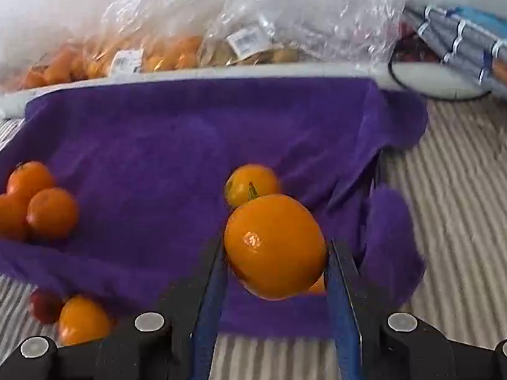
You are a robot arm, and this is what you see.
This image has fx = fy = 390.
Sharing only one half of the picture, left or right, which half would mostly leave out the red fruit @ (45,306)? right
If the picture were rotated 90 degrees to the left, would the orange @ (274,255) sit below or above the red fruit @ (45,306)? above
